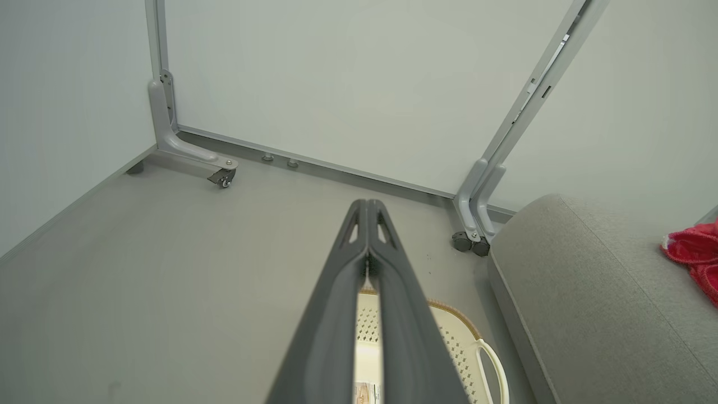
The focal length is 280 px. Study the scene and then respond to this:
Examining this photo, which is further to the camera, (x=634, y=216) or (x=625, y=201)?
(x=625, y=201)

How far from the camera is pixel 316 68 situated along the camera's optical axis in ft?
2.349

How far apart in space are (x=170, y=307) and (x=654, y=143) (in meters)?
1.372

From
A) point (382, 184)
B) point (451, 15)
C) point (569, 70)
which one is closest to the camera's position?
point (451, 15)

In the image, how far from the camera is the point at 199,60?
27.77 inches

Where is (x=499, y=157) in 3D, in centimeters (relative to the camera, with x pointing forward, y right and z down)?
(86.1, 44.4, -11.5)

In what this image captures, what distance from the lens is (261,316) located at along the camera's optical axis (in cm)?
53.9

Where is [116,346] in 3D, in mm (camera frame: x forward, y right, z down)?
(436, -406, 256)

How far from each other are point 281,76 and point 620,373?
2.922ft

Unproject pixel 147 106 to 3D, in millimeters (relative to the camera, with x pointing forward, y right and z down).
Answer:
(634, -500, -207)

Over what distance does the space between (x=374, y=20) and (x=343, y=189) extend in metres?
0.493

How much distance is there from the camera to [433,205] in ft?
3.253

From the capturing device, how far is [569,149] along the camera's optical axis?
83.8 centimetres

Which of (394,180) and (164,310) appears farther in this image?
(394,180)

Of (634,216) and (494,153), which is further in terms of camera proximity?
(494,153)

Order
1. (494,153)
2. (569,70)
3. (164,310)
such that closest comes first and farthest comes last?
(164,310)
(569,70)
(494,153)

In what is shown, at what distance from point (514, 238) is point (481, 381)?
33.6 cm

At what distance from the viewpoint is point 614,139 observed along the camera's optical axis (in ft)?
2.662

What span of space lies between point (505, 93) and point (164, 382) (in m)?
0.978

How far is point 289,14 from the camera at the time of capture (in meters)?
0.644

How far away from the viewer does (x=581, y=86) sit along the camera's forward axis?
72.8cm

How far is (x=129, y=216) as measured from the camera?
62.5 cm

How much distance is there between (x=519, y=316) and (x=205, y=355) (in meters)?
0.613
